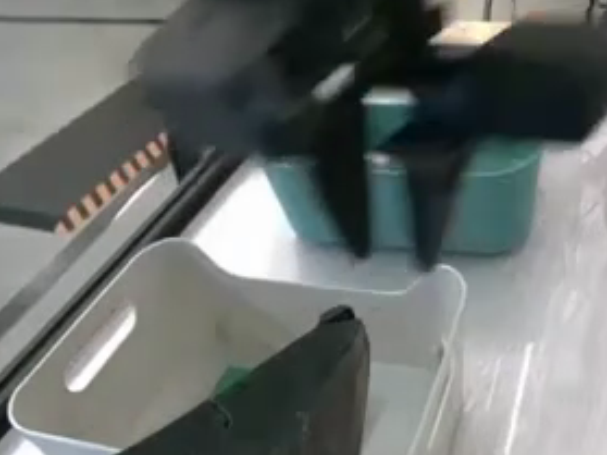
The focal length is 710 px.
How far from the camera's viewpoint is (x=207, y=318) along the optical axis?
479 millimetres

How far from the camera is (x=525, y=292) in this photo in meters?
0.474

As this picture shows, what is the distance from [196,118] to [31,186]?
2644 mm

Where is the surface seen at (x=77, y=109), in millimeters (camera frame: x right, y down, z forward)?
(-914, -491, 3164)

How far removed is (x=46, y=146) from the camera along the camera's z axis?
2932 millimetres

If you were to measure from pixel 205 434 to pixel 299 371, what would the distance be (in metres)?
0.017

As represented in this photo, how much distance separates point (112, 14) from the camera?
4.048 metres

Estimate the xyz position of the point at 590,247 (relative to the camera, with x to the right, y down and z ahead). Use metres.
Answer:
(0.213, 0.015, 0.495)

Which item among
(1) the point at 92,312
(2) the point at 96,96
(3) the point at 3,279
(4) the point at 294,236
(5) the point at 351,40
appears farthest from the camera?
(2) the point at 96,96

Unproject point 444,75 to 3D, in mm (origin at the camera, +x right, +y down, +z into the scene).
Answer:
(52, -56, 252)

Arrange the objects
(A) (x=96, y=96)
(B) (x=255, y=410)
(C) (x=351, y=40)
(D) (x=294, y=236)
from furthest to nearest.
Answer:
(A) (x=96, y=96) > (D) (x=294, y=236) > (C) (x=351, y=40) > (B) (x=255, y=410)

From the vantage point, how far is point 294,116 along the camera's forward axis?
217 millimetres

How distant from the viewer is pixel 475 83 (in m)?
0.242

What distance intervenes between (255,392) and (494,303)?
0.420 metres

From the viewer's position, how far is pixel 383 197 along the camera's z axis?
1.632ft

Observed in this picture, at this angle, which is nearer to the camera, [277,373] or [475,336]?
[277,373]

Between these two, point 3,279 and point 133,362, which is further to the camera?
point 3,279

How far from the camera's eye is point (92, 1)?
14.100 feet

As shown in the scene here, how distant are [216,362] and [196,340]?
0.064 feet

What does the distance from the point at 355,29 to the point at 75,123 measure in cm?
297.9

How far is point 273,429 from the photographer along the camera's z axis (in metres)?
0.069

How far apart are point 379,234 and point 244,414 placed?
0.456m

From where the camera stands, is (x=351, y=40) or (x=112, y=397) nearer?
(x=351, y=40)
